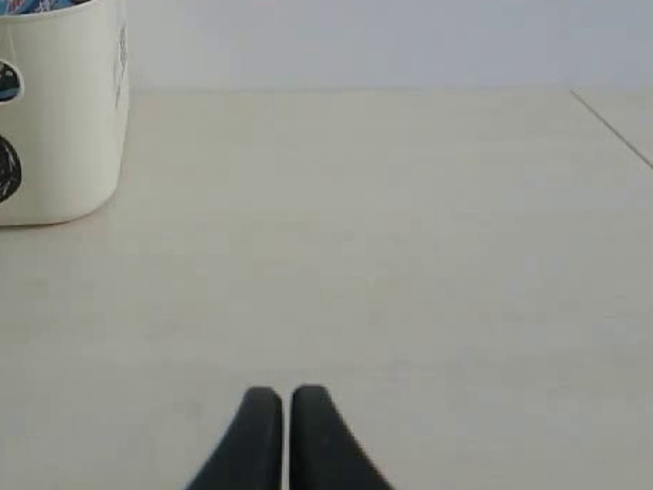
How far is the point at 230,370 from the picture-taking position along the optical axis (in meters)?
0.361

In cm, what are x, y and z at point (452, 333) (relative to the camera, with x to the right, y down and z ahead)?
(7.0, 4.9, 39.4)

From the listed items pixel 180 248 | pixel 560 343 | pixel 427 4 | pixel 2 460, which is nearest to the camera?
pixel 2 460

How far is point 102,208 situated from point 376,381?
0.781 ft

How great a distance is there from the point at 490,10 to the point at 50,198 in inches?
16.69

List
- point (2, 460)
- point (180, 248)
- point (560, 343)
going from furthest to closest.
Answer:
point (180, 248) → point (560, 343) → point (2, 460)

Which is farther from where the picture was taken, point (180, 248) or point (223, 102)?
point (223, 102)

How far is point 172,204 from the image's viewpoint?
1.610ft

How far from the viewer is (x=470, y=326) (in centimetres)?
39.9

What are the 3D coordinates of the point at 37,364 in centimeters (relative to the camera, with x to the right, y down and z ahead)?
(-15.0, 6.2, 35.7)

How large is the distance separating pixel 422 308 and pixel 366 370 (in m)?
0.064

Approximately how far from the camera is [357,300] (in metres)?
0.413

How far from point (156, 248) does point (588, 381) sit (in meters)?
0.266

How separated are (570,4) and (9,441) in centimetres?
58.3

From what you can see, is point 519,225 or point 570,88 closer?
point 519,225

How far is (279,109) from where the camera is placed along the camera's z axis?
0.630 m

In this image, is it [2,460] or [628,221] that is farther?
[628,221]

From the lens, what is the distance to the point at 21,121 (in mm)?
408

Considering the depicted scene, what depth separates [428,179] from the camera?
53.8 cm

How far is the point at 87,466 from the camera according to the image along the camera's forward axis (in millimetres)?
308

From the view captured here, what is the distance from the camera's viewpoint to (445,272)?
1.445 feet

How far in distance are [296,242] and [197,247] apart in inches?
2.55

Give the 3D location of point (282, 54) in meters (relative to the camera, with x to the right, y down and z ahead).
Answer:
(-0.041, -0.177, 0.648)
